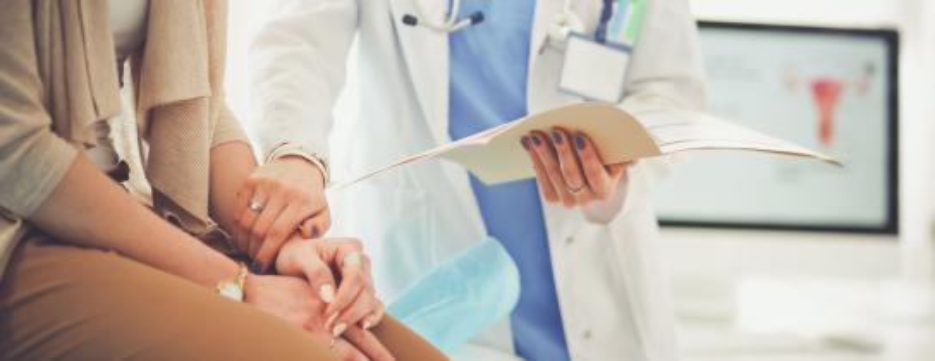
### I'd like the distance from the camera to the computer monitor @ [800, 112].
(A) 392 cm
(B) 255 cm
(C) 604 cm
(B)

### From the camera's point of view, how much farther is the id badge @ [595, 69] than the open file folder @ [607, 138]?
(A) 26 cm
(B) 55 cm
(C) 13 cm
(A)

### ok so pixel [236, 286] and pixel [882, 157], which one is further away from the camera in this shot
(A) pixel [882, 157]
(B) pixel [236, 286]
(A)

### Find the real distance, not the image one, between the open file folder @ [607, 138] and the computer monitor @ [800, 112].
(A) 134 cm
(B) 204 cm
(A)

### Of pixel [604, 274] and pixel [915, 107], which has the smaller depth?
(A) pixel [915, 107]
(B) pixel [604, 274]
(B)

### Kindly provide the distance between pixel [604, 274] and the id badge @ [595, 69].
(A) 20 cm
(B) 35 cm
(A)

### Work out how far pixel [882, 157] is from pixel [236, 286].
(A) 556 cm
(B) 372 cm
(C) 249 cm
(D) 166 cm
(D)

